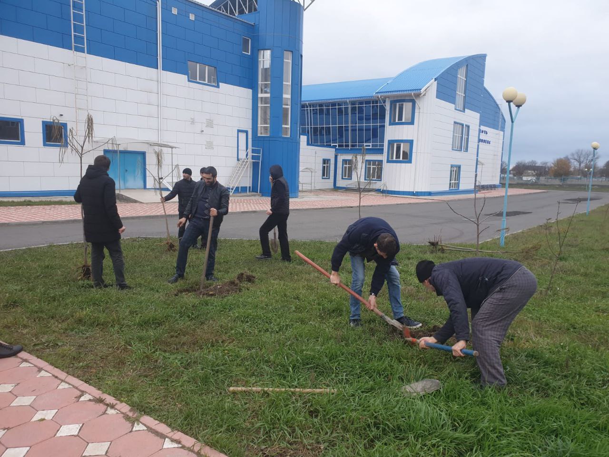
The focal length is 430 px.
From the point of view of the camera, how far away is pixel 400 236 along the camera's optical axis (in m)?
12.1

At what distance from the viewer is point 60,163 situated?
17281 mm

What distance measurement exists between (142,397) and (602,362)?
150 inches

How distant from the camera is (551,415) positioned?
116 inches

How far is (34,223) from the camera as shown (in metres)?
12.0

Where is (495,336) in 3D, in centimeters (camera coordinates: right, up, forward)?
(149, -84, 333)

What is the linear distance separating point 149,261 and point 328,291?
3479mm

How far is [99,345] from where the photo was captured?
13.2 feet

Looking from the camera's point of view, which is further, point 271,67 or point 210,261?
point 271,67

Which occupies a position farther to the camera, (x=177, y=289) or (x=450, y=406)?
(x=177, y=289)

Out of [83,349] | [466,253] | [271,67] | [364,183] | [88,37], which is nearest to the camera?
[83,349]

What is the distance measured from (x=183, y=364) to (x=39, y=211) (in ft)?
43.8

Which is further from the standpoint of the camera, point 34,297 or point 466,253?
point 466,253

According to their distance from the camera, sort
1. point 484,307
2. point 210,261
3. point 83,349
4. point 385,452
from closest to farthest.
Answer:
point 385,452 < point 484,307 < point 83,349 < point 210,261

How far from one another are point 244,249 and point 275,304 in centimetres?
376

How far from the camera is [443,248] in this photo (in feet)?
29.7

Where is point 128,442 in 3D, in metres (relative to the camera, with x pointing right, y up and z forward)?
(-1.09, -1.33, 2.65)

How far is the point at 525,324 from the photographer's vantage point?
15.2 ft

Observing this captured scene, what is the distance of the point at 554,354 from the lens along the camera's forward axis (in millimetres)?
3869

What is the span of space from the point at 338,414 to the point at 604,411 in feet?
6.30

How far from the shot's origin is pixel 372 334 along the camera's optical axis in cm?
437

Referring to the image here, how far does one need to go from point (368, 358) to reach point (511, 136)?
879 cm

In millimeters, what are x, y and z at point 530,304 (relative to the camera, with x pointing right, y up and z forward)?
(2855, -966, 5402)
